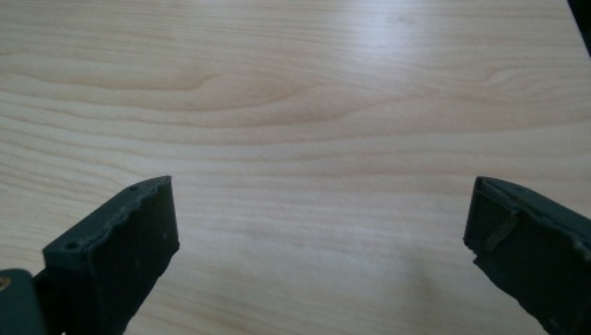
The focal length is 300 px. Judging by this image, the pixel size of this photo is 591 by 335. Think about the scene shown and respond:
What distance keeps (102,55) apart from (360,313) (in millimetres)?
200

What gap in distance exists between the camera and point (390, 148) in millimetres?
140

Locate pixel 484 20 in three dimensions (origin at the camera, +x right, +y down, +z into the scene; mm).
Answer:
(113, -88, 180)

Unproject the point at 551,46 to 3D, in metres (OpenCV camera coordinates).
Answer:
(0.141, -0.066, 0.166)

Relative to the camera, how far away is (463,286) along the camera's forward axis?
0.110m

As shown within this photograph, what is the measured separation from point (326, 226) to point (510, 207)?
0.067m

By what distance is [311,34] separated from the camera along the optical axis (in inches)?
7.17

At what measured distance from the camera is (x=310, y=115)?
5.98 inches

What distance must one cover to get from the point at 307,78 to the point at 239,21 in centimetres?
6.7

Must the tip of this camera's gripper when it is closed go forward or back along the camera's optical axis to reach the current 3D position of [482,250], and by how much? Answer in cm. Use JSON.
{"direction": "back", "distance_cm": 3.4}

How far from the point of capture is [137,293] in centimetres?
6.8

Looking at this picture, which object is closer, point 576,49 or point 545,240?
point 545,240

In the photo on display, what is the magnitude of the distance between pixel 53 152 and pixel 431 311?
0.183 metres

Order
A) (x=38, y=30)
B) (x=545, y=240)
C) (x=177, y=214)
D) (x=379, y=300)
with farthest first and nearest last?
(x=38, y=30) → (x=177, y=214) → (x=379, y=300) → (x=545, y=240)

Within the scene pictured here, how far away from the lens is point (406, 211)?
0.410ft

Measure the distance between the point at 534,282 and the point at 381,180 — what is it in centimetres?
7.1

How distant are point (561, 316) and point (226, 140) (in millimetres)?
130

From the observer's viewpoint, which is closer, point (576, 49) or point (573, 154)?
point (573, 154)

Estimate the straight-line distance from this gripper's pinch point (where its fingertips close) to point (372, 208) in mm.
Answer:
29

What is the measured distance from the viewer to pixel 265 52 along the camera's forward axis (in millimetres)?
177

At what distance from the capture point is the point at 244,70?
170 mm

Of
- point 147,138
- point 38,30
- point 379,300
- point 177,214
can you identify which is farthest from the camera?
point 38,30

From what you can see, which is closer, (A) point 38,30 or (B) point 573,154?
(B) point 573,154

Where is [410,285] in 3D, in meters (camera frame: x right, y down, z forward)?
(0.042, 0.043, 0.111)

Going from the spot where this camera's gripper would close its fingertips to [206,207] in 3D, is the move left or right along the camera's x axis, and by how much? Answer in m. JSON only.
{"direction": "left", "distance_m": 0.047}

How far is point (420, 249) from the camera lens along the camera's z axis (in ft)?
0.384

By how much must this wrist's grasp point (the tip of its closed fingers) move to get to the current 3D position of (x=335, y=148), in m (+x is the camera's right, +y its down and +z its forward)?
(0.010, -0.015, 0.029)
